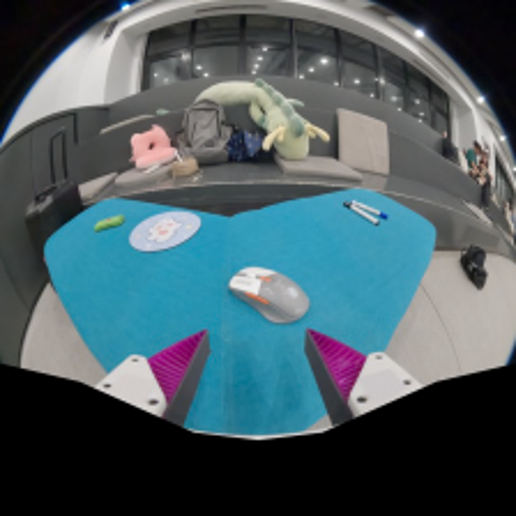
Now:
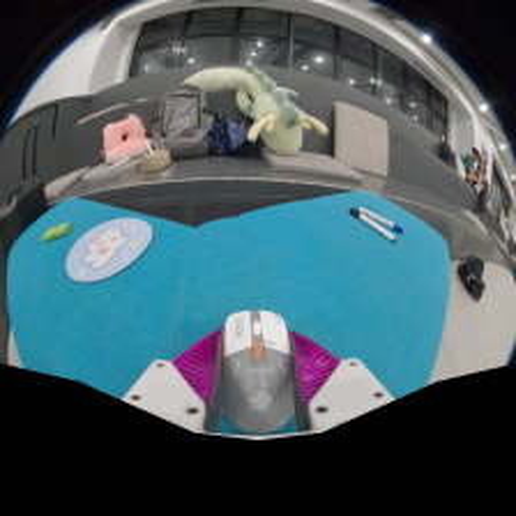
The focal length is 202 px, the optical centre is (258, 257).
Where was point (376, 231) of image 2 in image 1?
[363, 217]
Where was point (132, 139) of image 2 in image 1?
[159, 148]
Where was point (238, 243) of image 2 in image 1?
[261, 225]
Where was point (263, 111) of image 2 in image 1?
[274, 123]
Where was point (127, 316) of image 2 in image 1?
[193, 265]
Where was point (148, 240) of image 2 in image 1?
[198, 225]
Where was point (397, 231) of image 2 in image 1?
[382, 217]
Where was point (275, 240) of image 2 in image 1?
[286, 223]
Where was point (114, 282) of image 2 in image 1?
[177, 250]
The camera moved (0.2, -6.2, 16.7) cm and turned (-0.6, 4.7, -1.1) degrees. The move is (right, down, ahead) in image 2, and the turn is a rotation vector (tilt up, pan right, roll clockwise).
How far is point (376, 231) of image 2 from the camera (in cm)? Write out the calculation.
Match in image 1: (363, 217)
Lens distortion: too large to triangulate
Depth by eye ≈ 42.8 cm
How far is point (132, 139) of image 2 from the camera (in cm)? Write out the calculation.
Match in image 1: (159, 148)
Lens distortion: too large to triangulate
Depth by eye ≈ 83.8 cm
